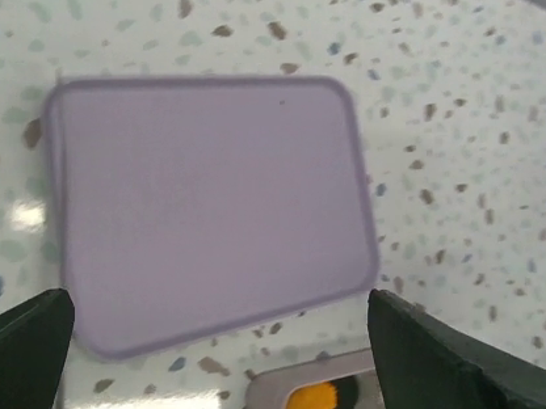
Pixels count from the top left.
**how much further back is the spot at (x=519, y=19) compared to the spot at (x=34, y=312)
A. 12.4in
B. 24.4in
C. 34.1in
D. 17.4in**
B.

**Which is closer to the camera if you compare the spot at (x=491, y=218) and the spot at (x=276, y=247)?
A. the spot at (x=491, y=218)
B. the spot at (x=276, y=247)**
B.

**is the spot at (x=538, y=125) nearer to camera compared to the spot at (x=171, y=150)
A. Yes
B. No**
B.

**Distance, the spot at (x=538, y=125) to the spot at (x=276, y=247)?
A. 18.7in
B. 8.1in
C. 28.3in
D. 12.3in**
A.

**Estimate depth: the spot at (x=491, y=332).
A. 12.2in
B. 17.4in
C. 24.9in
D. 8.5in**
C.

